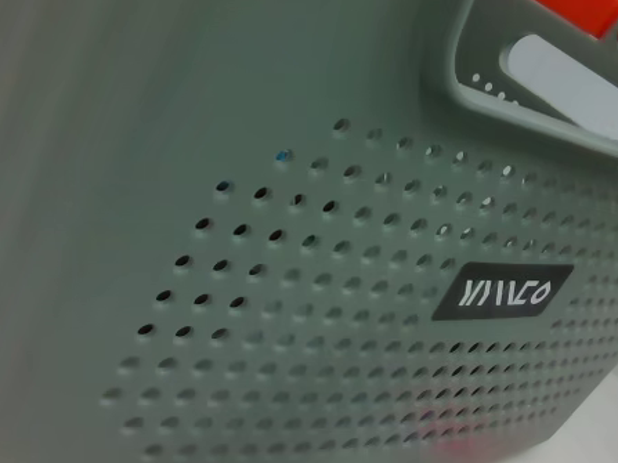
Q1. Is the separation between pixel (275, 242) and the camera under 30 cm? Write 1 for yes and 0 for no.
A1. 1

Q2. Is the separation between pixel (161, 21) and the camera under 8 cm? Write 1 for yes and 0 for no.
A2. 0

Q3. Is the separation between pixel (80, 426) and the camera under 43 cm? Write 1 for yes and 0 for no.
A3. 1

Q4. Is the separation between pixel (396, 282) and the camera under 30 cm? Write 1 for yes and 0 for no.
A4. 1

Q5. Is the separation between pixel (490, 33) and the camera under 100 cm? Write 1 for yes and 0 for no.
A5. 1

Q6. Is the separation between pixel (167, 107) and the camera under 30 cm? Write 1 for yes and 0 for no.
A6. 1

